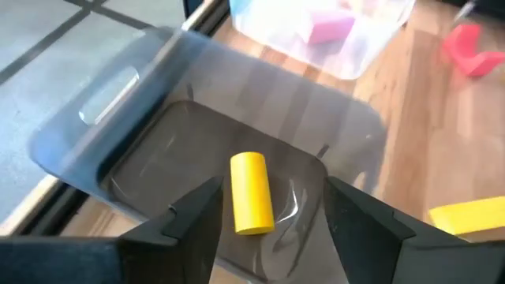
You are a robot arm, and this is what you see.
[request] Determine the axial distance between the fingertips and the yellow cylinder block.
A) 19.5 centimetres B) 12.0 centimetres C) 7.4 centimetres
[reply] C
[request] is it lined up with the yellow cylinder block within 3.4 centimetres or not
A) No B) Yes
[reply] A
